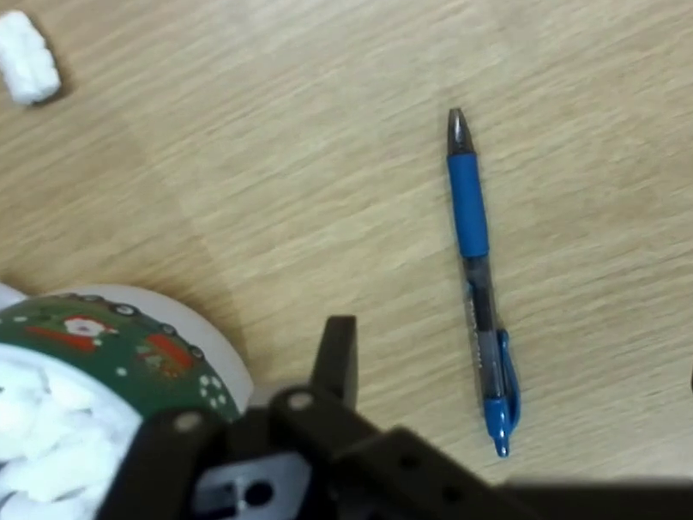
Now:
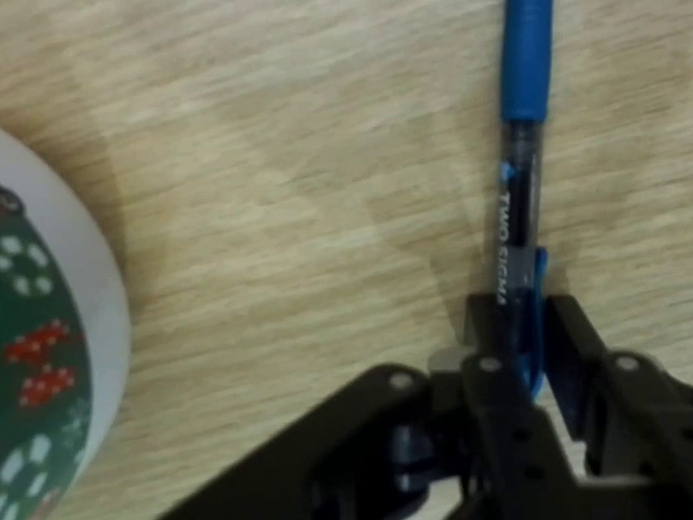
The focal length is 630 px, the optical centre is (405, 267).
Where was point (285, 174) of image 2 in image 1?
[346, 299]
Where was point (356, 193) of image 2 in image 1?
[393, 306]
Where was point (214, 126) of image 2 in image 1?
[298, 274]
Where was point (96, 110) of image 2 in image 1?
[223, 272]
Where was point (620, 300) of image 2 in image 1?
[578, 357]
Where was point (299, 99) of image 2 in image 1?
[350, 253]
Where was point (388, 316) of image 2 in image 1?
[424, 382]
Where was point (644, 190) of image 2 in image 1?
[581, 286]
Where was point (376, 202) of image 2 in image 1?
[407, 311]
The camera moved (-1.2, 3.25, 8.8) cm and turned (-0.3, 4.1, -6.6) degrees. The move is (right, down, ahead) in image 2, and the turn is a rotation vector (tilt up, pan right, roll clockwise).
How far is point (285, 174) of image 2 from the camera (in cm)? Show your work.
Match in image 1: (346, 299)
Lens distortion: small
Corrected for the turn = (346, 299) rotated by (0.3, -4.1, 6.6) degrees = (297, 286)
Disparity in y = 286 - 174 = 112 px
Pixels from centre = 286 - 267 = 19 px
Depth = (focal length * move down - pixels from centre * move ahead) / disparity = (630 * 3.25 - 19 * 8.8) / 112 = (2047.5 - 167.2) / 112 = 1880.3 / 112 = 16.8 cm
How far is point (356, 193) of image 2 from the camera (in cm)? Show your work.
Match in image 1: (393, 306)
Lens distortion: small
Corrected for the turn = (393, 306) rotated by (0.3, -4.1, 6.6) degrees = (344, 299)
Disparity in y = 299 - 193 = 106 px
Pixels from centre = 299 - 267 = 32 px
Depth = (focal length * move down - pixels from centre * move ahead) / disparity = (630 * 3.25 - 32 * 8.8) / 106 = (2047.5 - 281.6) / 106 = 1765.9 / 106 = 16.7 cm
